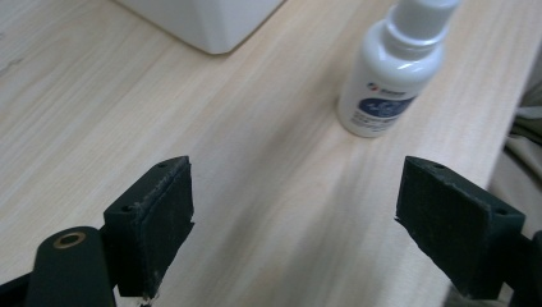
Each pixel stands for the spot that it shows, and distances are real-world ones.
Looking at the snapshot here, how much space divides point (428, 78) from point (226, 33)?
10.2cm

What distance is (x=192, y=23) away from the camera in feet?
0.471

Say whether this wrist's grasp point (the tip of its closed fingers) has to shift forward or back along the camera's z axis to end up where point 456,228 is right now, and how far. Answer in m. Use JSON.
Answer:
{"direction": "back", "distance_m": 0.042}

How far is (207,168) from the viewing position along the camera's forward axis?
14.3 cm

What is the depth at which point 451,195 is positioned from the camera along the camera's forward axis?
7.3 cm

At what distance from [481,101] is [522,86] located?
0.027 m

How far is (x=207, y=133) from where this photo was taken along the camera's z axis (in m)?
0.150

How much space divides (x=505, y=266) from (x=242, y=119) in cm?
12.2

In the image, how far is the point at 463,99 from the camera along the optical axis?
155 mm

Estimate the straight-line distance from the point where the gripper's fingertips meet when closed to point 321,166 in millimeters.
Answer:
33

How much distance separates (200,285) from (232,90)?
103mm

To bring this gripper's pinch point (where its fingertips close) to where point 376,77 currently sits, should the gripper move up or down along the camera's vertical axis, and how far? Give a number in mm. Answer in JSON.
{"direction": "up", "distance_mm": 37}

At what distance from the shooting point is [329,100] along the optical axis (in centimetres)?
15.6

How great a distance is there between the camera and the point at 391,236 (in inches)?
5.09

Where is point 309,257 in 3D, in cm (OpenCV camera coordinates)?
(1.8, 4.7, 12.7)

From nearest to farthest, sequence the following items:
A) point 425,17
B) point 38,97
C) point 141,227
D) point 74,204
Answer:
point 141,227 → point 425,17 → point 74,204 → point 38,97

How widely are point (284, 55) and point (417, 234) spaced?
12.3 cm

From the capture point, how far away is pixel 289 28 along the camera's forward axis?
0.175 m

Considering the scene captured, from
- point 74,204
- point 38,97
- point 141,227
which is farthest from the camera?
point 38,97

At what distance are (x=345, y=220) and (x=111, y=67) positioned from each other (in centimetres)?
16.1

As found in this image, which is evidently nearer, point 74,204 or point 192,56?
point 74,204

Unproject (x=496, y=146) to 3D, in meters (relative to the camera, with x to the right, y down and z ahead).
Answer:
(0.118, -0.004, 0.144)

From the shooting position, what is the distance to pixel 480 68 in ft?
0.534

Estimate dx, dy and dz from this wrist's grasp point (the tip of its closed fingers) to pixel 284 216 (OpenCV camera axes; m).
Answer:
(-0.003, 0.023, 0.020)

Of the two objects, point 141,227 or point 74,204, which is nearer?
point 141,227

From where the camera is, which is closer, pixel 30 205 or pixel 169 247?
pixel 169 247

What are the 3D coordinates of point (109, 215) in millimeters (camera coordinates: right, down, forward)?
(-37, 14, 63)
